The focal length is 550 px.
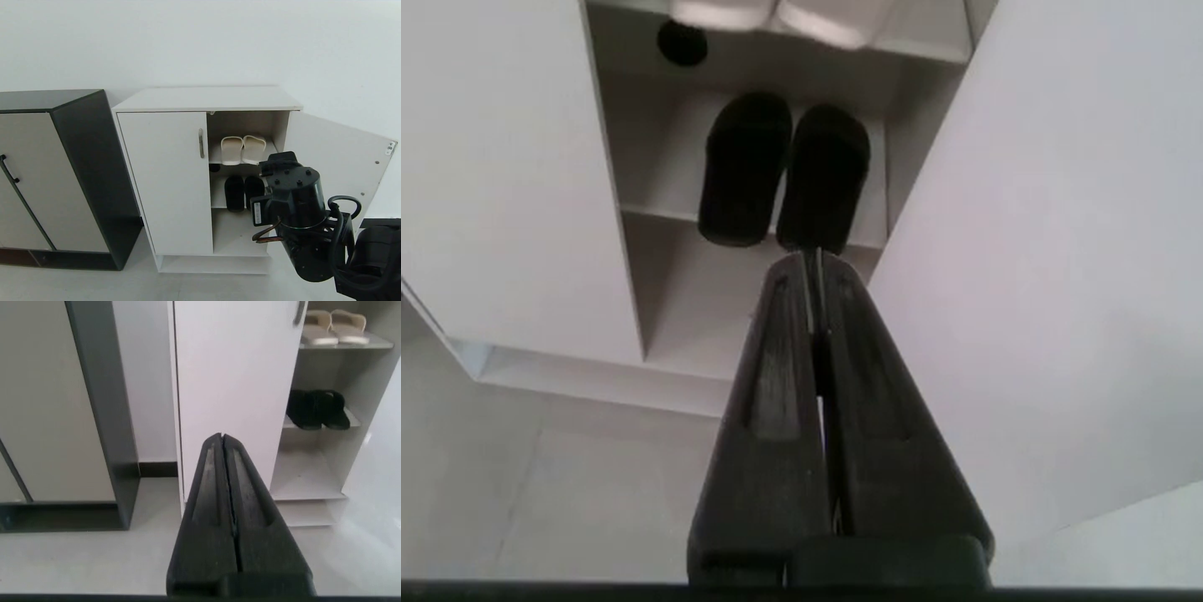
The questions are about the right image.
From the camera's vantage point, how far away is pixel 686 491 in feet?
2.456

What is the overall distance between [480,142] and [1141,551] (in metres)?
0.928

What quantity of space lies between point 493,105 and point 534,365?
477 millimetres

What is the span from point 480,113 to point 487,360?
487mm

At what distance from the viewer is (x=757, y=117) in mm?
609

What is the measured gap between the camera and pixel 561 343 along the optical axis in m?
0.726

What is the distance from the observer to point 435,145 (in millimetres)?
462

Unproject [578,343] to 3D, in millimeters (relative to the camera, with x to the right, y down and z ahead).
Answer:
(-302, 58, 723)

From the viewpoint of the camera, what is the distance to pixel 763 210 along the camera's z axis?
23.88 inches

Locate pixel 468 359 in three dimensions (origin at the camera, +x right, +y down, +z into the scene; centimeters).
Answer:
(-48.8, 8.5, 77.4)

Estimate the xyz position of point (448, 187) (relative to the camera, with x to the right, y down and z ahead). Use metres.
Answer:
(-0.338, -0.109, 0.504)

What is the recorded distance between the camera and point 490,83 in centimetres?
40.9

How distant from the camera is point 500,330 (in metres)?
0.718

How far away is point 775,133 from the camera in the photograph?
0.604m

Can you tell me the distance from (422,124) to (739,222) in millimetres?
303

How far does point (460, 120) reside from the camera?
439 mm

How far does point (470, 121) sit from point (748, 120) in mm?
277
